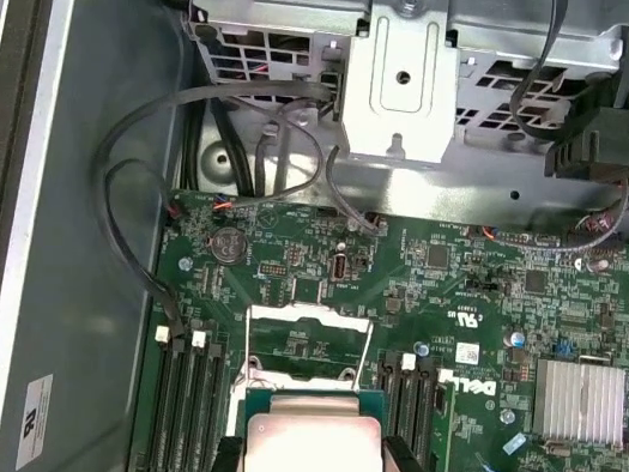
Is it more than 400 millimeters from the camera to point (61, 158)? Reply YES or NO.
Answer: NO
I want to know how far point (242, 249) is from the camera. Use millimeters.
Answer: 272 millimeters
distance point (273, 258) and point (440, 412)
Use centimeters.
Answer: 12.9 centimeters
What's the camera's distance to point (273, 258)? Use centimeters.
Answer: 27.8 centimeters
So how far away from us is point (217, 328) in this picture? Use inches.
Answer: 10.7 inches
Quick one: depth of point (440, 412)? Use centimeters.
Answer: 26.5 centimeters
